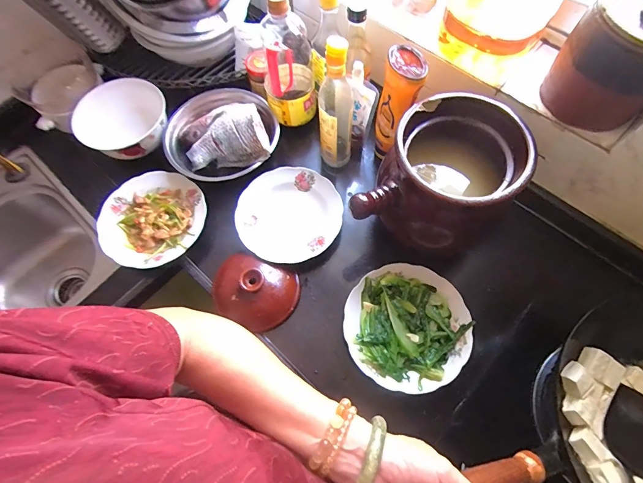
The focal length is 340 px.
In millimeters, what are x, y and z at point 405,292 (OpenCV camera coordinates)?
(141, 86, 578)

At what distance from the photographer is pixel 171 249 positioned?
649mm

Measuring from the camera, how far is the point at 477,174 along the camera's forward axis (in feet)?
2.09

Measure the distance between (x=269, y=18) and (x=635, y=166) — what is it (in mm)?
614

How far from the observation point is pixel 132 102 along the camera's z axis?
0.78 meters

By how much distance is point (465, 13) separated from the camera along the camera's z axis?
2.074 feet

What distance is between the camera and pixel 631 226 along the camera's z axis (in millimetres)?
593

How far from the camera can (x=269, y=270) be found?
0.66 metres

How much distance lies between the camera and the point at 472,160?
62.6 centimetres

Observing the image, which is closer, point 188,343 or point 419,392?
point 188,343

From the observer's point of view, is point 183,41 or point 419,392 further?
point 183,41

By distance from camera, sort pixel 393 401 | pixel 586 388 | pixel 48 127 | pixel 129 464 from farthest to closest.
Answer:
pixel 48 127, pixel 393 401, pixel 586 388, pixel 129 464

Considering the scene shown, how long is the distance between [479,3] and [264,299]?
2.137ft

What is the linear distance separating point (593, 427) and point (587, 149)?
1.317 feet

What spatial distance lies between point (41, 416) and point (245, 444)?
0.10 metres

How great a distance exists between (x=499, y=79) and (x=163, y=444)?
664 millimetres

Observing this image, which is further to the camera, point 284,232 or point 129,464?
point 284,232

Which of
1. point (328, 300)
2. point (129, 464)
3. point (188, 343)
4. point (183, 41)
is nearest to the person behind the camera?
point (129, 464)

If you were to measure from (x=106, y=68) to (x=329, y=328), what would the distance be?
75.2cm

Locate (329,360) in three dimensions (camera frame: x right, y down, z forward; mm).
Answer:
(14, 198, 577)

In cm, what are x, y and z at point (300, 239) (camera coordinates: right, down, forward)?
(-4.0, -0.4, 64.8)

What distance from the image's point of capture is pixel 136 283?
0.66m

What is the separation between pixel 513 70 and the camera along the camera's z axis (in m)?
0.58
